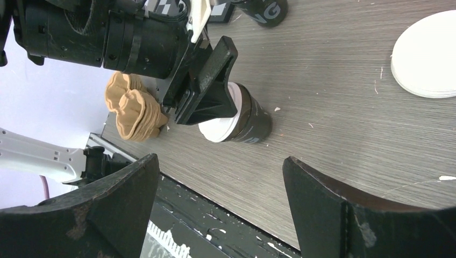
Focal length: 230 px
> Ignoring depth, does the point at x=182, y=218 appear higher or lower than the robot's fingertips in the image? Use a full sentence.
In the image, the point at x=182, y=218 appears lower than the robot's fingertips.
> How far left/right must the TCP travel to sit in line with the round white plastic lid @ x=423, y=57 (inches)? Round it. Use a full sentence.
Measured sideways from the fingers, the position of the round white plastic lid @ x=423, y=57 is 9 in to the right.
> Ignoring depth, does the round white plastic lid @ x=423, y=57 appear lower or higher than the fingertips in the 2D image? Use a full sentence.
The round white plastic lid @ x=423, y=57 is higher in the 2D image.
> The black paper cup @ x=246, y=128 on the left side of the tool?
No.
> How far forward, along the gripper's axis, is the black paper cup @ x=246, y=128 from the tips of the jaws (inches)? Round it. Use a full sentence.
Counting only the direction the gripper points, the black paper cup @ x=246, y=128 is ahead of the jaw tips by 5 in.
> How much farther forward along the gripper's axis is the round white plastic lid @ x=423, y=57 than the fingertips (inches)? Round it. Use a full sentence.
The approach-axis offset between the TCP and the round white plastic lid @ x=423, y=57 is 6 in.
